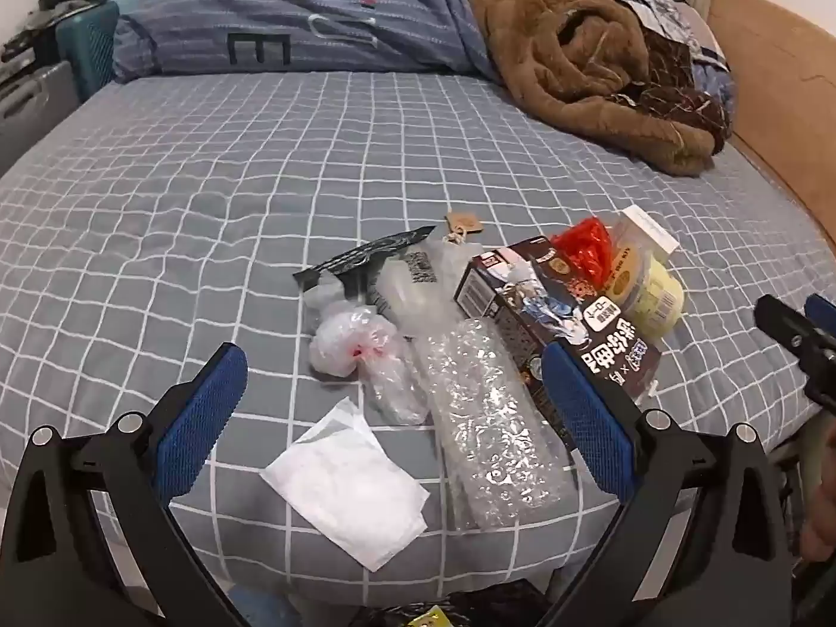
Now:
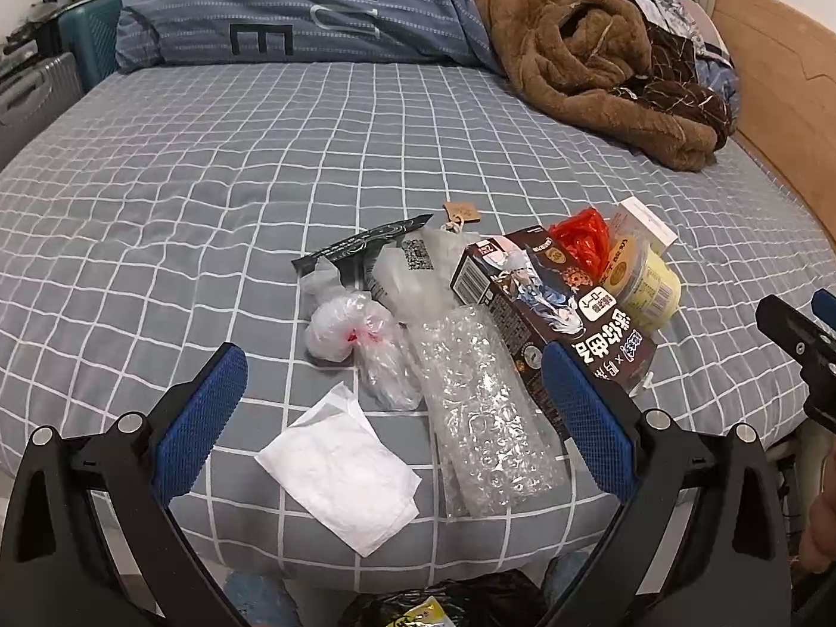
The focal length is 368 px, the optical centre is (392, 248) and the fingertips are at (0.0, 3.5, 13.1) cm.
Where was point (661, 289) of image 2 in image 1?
[664, 297]
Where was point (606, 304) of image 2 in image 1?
[610, 313]
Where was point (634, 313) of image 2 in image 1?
[639, 322]
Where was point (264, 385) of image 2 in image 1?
[267, 400]
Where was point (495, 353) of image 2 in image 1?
[501, 366]
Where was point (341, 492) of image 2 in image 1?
[348, 508]
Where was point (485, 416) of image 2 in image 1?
[492, 429]
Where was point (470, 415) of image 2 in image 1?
[478, 429]
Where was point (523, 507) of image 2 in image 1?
[531, 518]
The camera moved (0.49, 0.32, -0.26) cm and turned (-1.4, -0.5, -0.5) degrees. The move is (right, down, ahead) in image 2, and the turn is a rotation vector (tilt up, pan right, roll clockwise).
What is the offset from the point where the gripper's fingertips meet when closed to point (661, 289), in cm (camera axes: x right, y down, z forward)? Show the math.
In image 1: (664, 297)
Lens distortion: too large to triangulate
Depth by eye: about 25.0 cm
Right of the camera: about 23.0 cm
Down from the camera: about 3.5 cm
Offset = (right, down, depth) - fingertips = (23.0, 3.5, 25.0) - (0.0, 3.5, 13.1) = (23.0, 0.0, 11.9) cm
Is that point where the fingertips would close? no
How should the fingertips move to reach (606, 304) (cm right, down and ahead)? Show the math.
In image 1: (610, 313)
Lens distortion: too large to triangulate
Depth by eye: about 24.5 cm
Right of the camera: about 16.4 cm
Down from the camera: about 4.3 cm
Offset = (right, down, depth) - fingertips = (16.4, 4.3, 24.5) - (0.0, 3.5, 13.1) = (16.4, 0.8, 11.4) cm
Is that point where the fingertips would close? no
